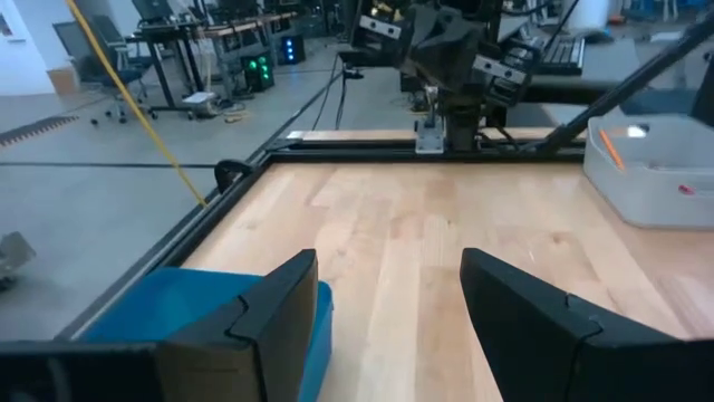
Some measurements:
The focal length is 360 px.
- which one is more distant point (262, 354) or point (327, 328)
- point (327, 328)
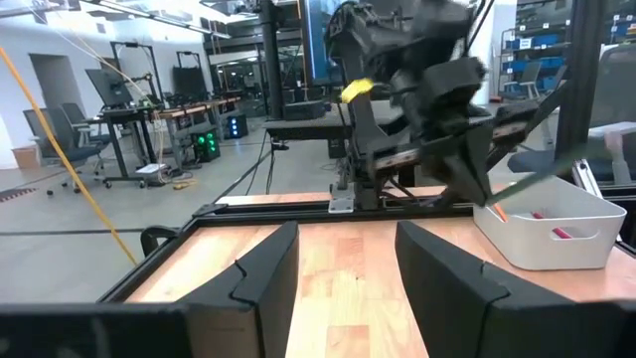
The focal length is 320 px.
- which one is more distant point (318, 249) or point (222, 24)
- point (222, 24)
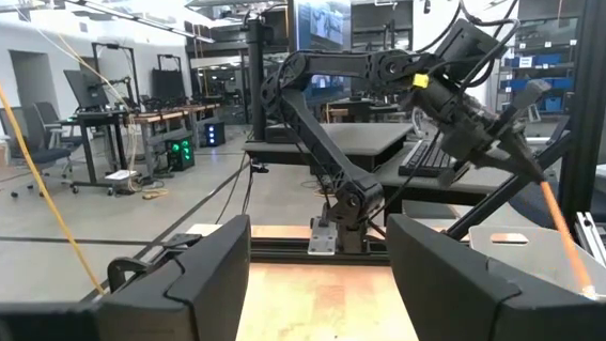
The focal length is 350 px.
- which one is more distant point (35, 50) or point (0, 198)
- point (35, 50)
